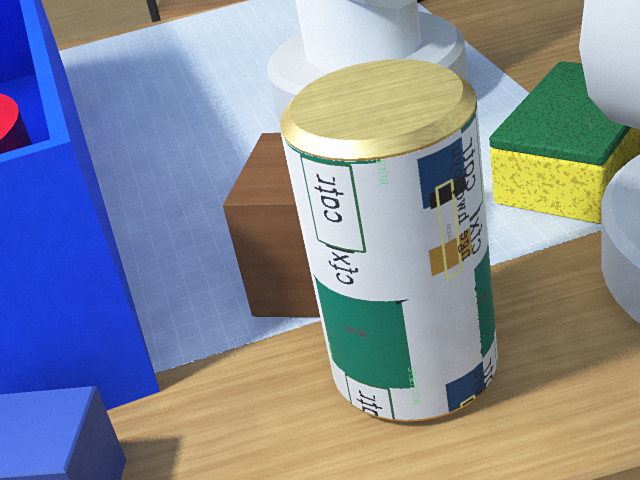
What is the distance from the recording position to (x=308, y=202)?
12.38 inches

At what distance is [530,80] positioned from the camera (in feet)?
1.880

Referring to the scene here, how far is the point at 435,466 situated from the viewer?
0.339 meters

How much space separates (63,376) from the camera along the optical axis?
1.236 ft

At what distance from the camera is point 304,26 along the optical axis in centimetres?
54.7

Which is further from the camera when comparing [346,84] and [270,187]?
[270,187]

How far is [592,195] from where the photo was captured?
43.2 cm

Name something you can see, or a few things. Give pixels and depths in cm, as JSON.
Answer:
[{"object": "can", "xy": [396, 234], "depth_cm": 30.5}]

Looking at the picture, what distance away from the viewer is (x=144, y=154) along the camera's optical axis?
0.577 meters

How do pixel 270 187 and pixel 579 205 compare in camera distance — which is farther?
pixel 579 205

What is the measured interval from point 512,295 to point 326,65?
20.2 cm

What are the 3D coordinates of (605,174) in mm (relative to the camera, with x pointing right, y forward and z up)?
(128, 425, 29)

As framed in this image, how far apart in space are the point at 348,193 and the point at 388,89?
42 millimetres

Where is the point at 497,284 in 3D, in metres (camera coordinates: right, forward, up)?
(0.078, 0.417, -0.020)

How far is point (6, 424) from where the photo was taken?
1.094ft

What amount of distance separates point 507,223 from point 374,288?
15.4 centimetres

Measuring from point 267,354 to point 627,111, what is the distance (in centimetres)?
17.6

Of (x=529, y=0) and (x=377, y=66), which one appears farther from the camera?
(x=529, y=0)
